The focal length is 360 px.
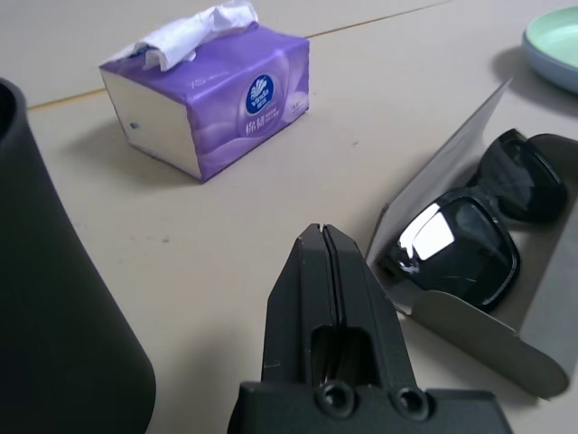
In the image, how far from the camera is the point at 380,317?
83 millimetres

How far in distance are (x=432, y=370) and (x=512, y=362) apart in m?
0.029

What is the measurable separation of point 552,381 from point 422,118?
20.7 centimetres

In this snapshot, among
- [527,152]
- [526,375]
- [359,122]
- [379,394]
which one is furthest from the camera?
[359,122]

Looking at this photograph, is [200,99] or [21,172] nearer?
[21,172]

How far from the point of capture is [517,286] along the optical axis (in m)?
0.162

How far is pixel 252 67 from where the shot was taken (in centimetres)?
21.9

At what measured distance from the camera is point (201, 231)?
0.648ft

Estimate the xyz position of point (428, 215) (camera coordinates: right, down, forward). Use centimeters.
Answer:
(6.5, -0.2, 16.6)

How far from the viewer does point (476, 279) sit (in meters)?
0.156

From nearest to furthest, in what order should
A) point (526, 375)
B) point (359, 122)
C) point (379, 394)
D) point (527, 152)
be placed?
point (379, 394) → point (526, 375) → point (527, 152) → point (359, 122)

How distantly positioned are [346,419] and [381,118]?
0.853ft

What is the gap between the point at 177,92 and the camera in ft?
0.644

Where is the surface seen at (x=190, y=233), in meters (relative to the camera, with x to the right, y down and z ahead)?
(-0.054, 0.008, 0.197)

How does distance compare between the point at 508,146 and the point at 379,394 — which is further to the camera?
the point at 508,146

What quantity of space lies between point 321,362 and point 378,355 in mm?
15

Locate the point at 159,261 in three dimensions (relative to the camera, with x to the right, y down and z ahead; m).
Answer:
(-0.066, 0.022, 0.183)

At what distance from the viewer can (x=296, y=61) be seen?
247 mm

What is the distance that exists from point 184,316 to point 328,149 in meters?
0.151

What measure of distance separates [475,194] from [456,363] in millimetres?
84

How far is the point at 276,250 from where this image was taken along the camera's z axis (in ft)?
0.608

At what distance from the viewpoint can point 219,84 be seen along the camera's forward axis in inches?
8.06
